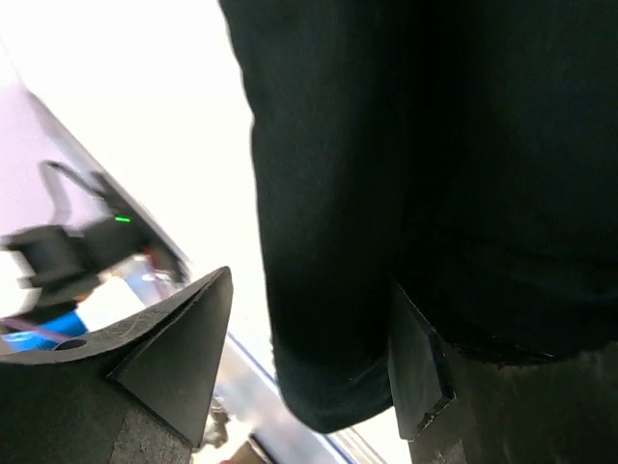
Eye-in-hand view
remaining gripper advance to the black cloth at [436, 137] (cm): 1.2
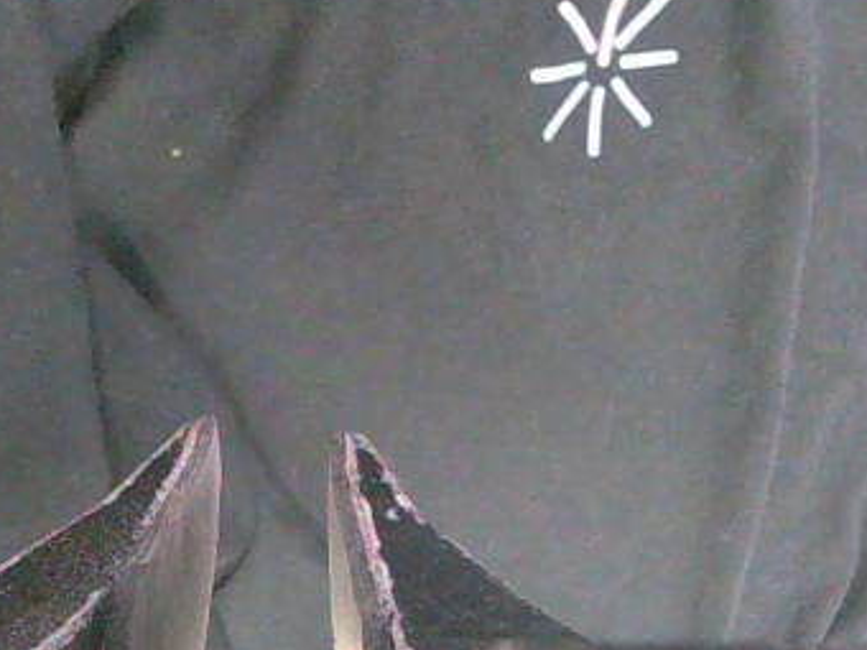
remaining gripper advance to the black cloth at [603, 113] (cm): 16.3
